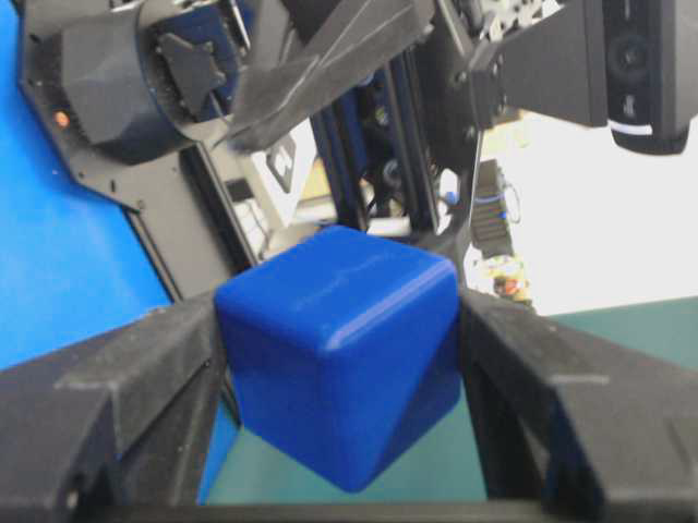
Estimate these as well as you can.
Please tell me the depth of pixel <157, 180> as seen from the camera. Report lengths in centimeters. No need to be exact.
65
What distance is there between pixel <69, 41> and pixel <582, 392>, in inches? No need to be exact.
22
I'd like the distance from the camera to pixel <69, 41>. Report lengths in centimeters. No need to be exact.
56
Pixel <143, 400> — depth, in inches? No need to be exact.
4
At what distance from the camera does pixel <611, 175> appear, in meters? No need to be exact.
2.37
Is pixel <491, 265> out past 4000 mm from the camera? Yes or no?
No
